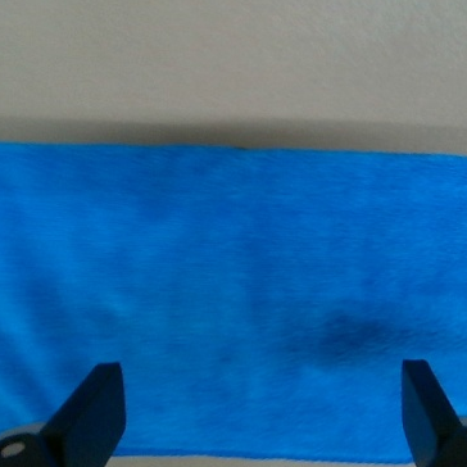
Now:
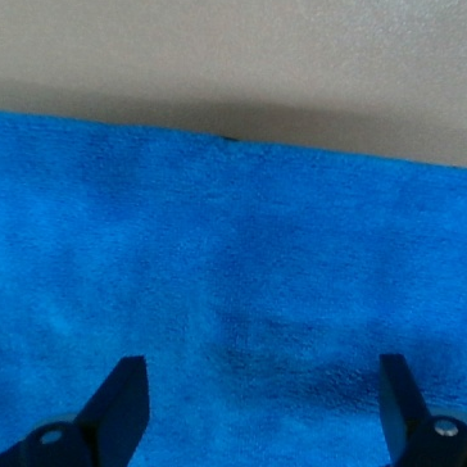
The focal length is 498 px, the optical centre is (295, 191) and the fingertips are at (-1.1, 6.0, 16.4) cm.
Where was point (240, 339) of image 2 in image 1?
[263, 304]
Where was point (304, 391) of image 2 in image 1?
[318, 343]
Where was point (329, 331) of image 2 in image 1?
[332, 292]
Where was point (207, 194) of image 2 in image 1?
[228, 192]
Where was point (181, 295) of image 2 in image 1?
[214, 274]
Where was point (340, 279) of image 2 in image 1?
[337, 249]
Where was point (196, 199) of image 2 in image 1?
[220, 197]
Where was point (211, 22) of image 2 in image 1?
[219, 61]
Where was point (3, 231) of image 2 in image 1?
[70, 237]
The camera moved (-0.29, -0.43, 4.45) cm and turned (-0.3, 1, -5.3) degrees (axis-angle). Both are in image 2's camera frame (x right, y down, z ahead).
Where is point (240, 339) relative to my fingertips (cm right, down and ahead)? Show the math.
Match in image 1: (263, 304)
Lens distortion: small
Without the rotation = (263, 304) rotated by (0.3, -1, 5.3) degrees = (244, 298)
Disparity in y = 298 - 339 = -41 px
Pixels from centre = 298 - 191 = 107 px
Depth = (focal length * move down - pixels from centre * move ahead) / disparity = (498 * (-0.43) - 107 * 4.45) / (-41) = (-214.14 - 476.15) / (-41) = -690.29 / (-41) = 16.8 cm
Right of the camera = (x - centre x) * depth / focal length = (240 - 295) * 16.8 / 498 = -1.9 cm
Down from the camera = (y - centre y) * depth / focal length = (339 - 191) * 16.8 / 498 = 5.0 cm
Offset = (right, down, depth) - fingertips = (-1.9, 5.0, 16.8) - (-1.1, 6.0, 16.4) = (-0.8, -1.0, 0.4) cm
Between the fingers? maybe
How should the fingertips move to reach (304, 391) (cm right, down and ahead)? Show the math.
Match in image 1: (318, 343)
Lens distortion: small
Without the rotation = (318, 343) rotated by (0.3, -1, 5.3) degrees = (295, 341)
Disparity in y = 341 - 391 = -50 px
Pixels from centre = 341 - 191 = 150 px
Depth = (focal length * move down - pixels from centre * move ahead) / disparity = (498 * (-0.43) - 150 * 4.45) / (-50) = (-214.14 - 667.5) / (-50) = -881.64 / (-50) = 17.6 cm
Right of the camera = (x - centre x) * depth / focal length = (304 - 295) * 17.6 / 498 = 0.3 cm
Down from the camera = (y - centre y) * depth / focal length = (391 - 191) * 17.6 / 498 = 7.1 cm
Offset = (right, down, depth) - fingertips = (0.3, 7.1, 17.6) - (-1.1, 6.0, 16.4) = (1.4, 1.1, 1.2) cm
Between the fingers? maybe
